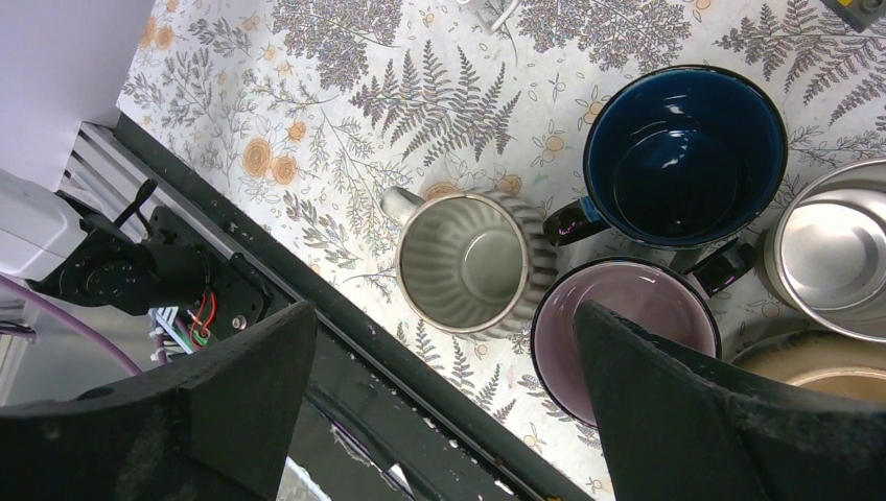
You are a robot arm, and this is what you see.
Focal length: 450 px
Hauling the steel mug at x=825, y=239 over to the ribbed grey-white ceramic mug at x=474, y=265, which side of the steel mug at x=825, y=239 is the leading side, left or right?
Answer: Left
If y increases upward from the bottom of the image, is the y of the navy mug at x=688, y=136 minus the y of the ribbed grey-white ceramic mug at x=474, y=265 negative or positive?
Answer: Positive
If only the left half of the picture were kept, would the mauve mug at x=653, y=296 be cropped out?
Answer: Yes
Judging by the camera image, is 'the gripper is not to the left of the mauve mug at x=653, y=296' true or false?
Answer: False
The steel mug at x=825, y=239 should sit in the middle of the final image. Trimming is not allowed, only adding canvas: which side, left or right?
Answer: Right
